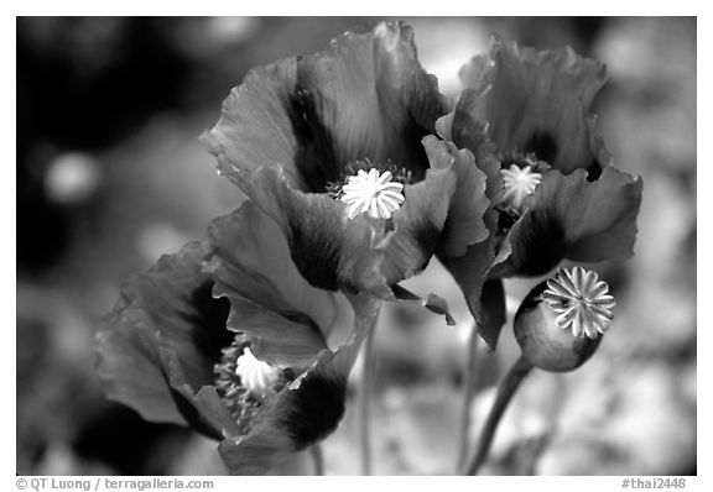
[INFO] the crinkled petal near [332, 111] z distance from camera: 503 millimetres
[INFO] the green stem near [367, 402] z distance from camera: 539 millimetres
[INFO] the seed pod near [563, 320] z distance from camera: 472 millimetres
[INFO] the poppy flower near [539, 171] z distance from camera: 520 millimetres
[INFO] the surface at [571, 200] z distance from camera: 472 millimetres
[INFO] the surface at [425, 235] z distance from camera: 462 millimetres
